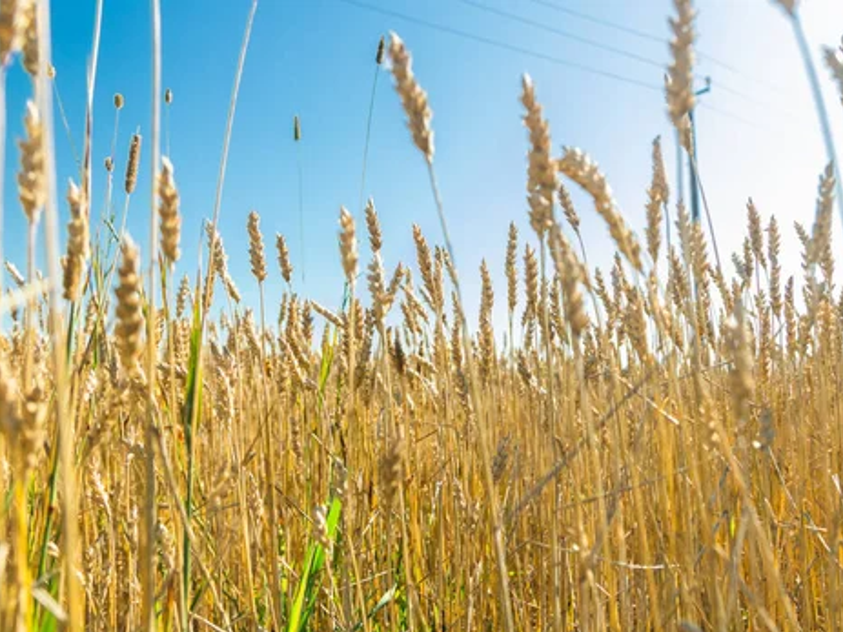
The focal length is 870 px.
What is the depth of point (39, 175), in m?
0.360
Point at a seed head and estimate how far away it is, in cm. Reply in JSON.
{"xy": [412, 97], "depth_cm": 48.7}
